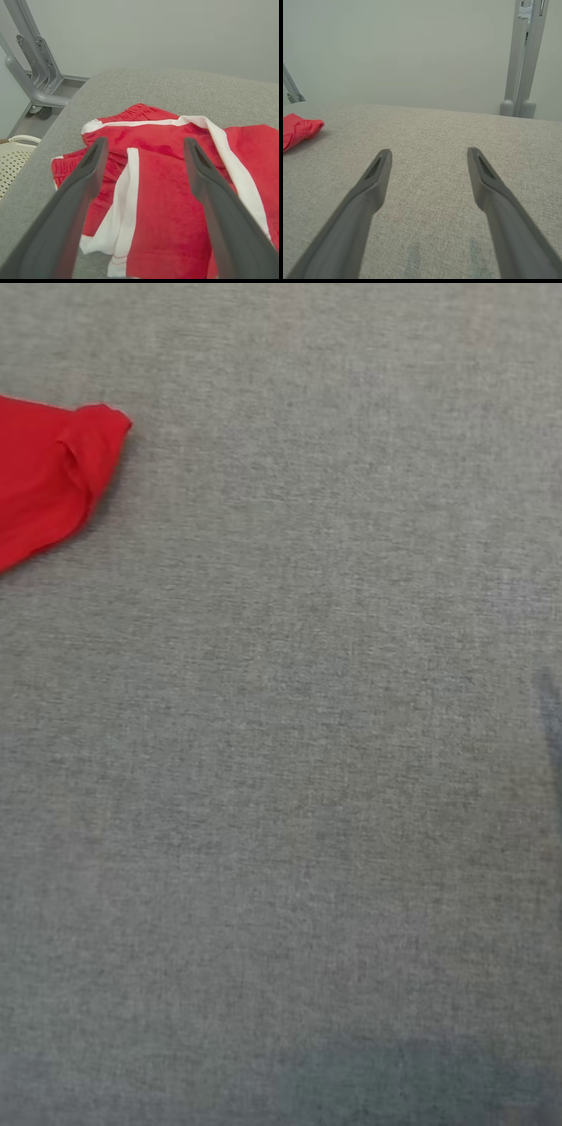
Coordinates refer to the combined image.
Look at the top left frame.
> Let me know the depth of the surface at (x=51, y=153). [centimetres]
The surface at (x=51, y=153) is at a depth of 22.5 cm.
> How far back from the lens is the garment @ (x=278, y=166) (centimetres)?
The camera sees the garment @ (x=278, y=166) at a depth of 15.8 cm.
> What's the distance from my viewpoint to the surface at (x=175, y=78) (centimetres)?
From where the picture was taken, the surface at (x=175, y=78) is about 28.3 cm away.
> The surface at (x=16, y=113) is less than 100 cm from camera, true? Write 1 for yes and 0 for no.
1
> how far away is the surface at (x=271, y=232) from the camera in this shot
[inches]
The surface at (x=271, y=232) sits 5.5 in from the camera.
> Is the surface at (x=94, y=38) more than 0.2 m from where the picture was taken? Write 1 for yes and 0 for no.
1
